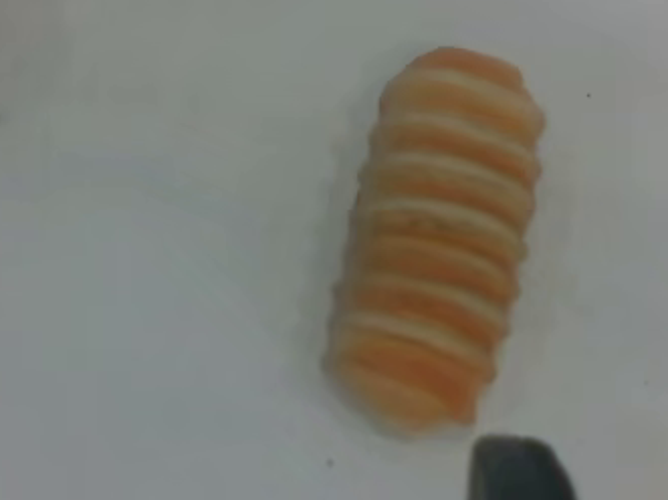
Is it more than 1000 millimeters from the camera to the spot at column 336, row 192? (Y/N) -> N
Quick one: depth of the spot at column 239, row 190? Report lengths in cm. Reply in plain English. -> The camera is separated from the spot at column 239, row 190 by 47.1 centimeters.
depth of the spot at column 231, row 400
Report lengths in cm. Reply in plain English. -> In this image, the depth of the spot at column 231, row 400 is roughly 43.8 centimeters.
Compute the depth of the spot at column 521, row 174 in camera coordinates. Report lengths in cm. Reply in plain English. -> From the viewpoint of this photo, the spot at column 521, row 174 is 45.1 centimeters away.
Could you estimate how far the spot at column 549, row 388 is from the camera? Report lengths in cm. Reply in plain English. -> The z-distance from the camera to the spot at column 549, row 388 is 45.0 centimeters.
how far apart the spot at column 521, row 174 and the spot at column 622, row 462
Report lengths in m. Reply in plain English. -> The spot at column 521, row 174 and the spot at column 622, row 462 sit about 0.107 meters from each other.
